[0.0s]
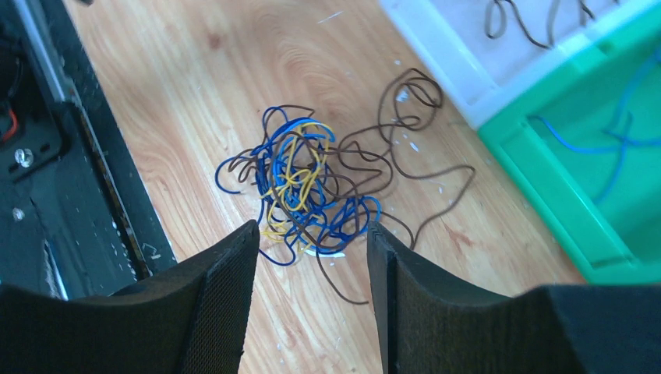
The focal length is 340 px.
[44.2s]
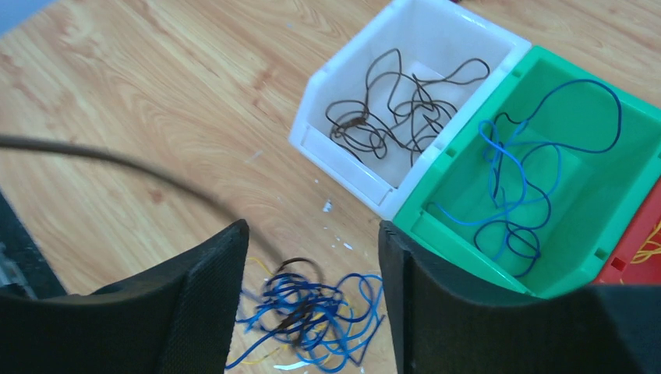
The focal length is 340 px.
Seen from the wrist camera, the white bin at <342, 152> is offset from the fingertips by 18 mm to the right.
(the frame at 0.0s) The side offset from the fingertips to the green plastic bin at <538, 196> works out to 136 mm to the right.
